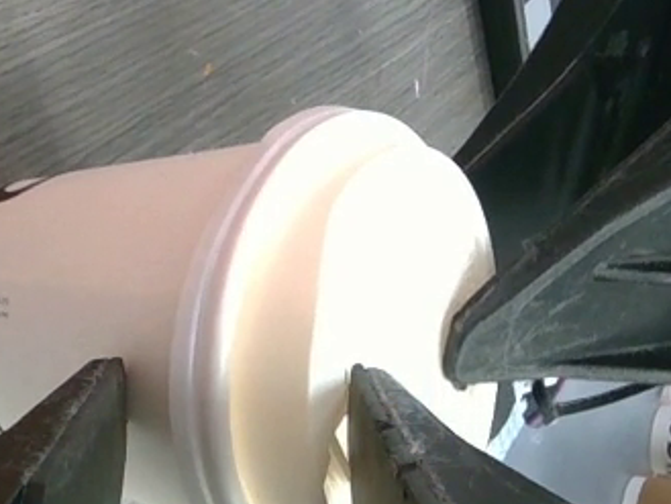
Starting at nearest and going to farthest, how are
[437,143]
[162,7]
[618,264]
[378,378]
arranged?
[378,378] → [618,264] → [162,7] → [437,143]

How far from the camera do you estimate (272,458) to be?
13.5cm

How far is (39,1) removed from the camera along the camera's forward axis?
0.753 feet

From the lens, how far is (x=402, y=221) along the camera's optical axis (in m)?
0.156

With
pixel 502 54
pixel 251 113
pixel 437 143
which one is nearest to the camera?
pixel 251 113

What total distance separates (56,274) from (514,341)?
91mm

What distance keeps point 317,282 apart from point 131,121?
144 mm

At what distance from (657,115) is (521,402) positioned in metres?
0.338

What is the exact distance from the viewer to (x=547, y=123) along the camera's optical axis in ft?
0.705

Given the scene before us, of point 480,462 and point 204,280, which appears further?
point 204,280

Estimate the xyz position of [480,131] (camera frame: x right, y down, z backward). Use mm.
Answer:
(34, -29, -215)

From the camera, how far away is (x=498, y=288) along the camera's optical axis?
0.177 m

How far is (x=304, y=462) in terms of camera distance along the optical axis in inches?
5.33

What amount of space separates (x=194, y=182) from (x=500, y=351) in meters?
0.070

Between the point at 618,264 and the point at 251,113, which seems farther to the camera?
the point at 251,113

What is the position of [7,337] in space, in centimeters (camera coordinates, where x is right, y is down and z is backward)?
(-6.6, 1.7, -17.0)

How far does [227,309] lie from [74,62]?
0.136 m

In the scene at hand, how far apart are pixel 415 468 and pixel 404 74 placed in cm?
32.1

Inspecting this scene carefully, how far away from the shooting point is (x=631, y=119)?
0.229 metres

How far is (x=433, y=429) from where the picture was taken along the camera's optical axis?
0.112 metres

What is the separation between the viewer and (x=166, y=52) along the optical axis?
10.69 inches

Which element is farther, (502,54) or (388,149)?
(502,54)

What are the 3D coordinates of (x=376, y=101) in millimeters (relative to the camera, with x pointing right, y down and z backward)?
(16, -64, -381)
